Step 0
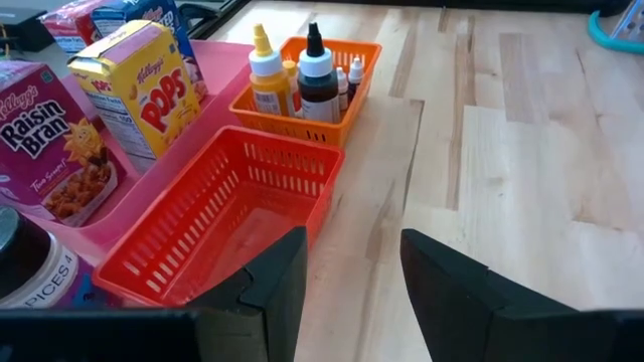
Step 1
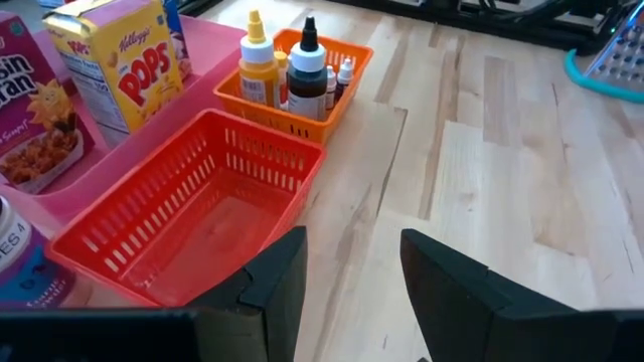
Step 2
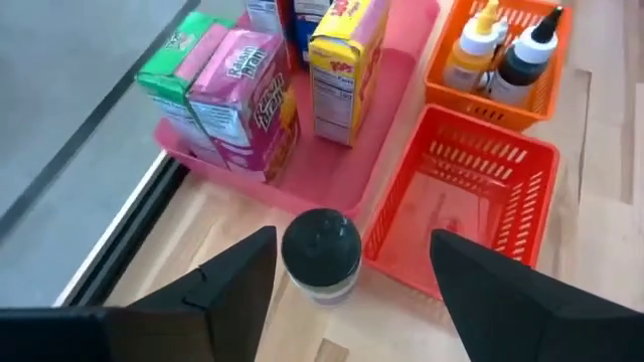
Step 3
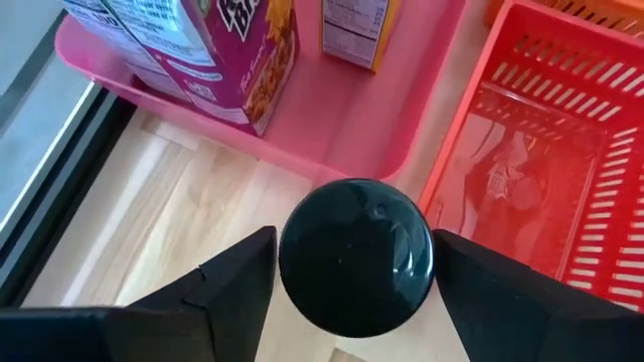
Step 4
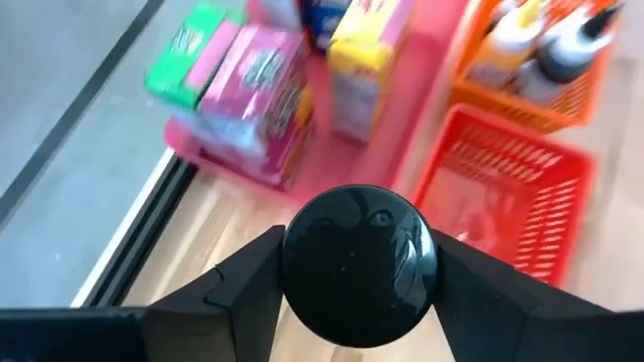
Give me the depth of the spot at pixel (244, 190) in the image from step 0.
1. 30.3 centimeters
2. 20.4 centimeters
1

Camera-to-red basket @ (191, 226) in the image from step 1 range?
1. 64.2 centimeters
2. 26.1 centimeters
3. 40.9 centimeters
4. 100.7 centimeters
2

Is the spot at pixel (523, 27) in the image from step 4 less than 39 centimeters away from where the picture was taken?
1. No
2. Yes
2

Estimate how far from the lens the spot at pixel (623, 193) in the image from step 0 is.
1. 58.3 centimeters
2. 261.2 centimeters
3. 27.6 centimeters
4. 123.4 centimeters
3

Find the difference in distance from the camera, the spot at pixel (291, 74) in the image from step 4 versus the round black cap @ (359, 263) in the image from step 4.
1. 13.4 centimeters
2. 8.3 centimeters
1

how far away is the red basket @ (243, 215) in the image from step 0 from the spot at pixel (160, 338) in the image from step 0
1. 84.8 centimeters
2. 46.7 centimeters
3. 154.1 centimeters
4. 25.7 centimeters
4

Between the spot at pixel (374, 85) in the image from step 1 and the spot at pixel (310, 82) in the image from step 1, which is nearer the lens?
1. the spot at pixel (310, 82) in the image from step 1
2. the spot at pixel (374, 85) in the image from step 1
1

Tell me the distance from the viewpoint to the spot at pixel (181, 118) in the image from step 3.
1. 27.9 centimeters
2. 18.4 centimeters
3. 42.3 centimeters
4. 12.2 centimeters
2

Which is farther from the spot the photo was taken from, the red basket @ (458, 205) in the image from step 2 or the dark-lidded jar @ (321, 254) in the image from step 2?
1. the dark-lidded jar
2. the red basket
2

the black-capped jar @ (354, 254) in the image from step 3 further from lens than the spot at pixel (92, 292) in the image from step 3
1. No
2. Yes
1

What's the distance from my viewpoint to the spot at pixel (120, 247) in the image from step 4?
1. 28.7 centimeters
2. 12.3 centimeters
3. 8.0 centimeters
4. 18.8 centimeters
1

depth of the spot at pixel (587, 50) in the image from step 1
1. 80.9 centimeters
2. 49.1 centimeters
2

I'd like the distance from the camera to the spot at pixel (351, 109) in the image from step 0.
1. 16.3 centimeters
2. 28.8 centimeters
2

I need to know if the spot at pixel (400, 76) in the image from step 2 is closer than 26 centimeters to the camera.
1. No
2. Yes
1

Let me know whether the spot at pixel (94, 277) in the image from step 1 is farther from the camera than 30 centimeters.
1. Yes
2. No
2

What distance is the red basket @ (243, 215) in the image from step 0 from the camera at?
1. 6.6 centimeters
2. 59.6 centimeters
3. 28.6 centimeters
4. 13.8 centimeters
3

